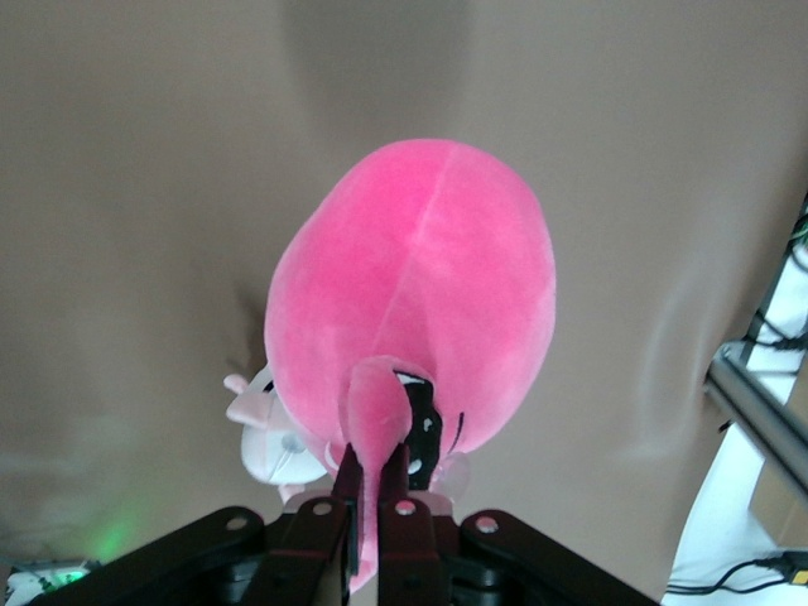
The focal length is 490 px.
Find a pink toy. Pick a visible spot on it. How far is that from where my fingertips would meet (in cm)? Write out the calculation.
Where the fingertips would meet: pixel (376, 493), depth ≈ 16.4 cm
Pink toy: pixel (413, 284), depth ≈ 19.9 cm
Forward = object depth − fingertip depth = 19.9 − 16.4 = 3.5 cm
Right of the fingertips ≈ 1.3 cm
Down from the fingertips ≈ -7.2 cm
Total distance = √(forward² + right² + down²) = √(3.5² + 1.3² + (-7.2)²) = 8.1 cm
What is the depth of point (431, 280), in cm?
20.1
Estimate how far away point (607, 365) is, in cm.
62.2
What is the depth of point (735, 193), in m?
0.511
